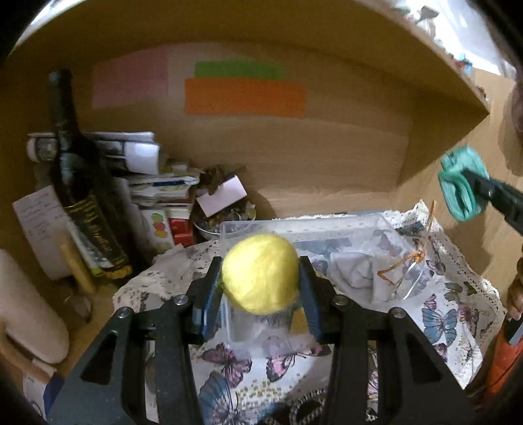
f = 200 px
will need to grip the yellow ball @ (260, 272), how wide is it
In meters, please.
~0.041 meters

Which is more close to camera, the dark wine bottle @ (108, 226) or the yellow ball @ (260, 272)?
The yellow ball

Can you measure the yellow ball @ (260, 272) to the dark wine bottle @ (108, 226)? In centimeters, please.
~16.8 centimeters

